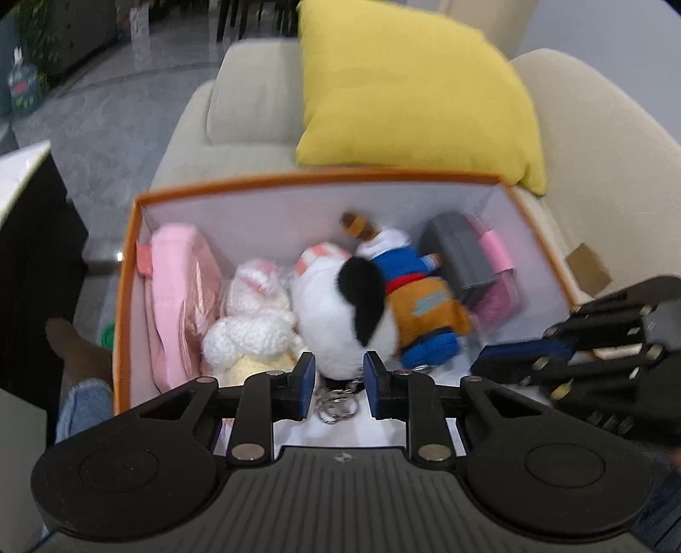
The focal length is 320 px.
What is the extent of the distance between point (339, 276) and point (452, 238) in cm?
10.9

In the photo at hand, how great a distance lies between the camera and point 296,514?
0.136ft

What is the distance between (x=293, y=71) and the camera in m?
0.423

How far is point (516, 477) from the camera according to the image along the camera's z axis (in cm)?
4.5

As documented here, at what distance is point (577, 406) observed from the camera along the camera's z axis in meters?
0.093

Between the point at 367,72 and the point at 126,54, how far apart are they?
2.951 meters

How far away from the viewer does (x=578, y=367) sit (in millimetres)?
108

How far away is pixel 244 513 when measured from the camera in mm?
40

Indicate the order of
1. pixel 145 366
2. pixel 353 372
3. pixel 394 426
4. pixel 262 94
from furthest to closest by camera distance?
pixel 262 94
pixel 394 426
pixel 353 372
pixel 145 366

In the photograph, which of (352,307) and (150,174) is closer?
(352,307)

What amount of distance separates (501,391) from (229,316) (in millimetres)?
157

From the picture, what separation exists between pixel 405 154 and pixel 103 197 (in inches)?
39.23

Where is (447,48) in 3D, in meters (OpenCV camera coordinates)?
(0.166, -0.367, 0.370)

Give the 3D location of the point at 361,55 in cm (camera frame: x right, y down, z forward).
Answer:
(2.7, -30.8, 34.5)

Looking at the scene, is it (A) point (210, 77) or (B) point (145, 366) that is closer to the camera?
(B) point (145, 366)

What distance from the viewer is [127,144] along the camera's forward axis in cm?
98.0

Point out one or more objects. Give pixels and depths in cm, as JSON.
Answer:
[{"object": "orange-rimmed box", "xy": [298, 183], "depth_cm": 19.6}, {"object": "grey case", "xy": [459, 251], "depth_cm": 23.2}, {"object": "pink wallet", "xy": [499, 301], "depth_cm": 23.5}, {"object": "black ear", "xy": [362, 289], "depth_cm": 18.0}, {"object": "beige sofa", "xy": [256, 98], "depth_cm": 42.1}, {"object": "pink pouch", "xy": [175, 281], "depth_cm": 16.8}]

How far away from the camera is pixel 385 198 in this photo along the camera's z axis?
0.223 meters
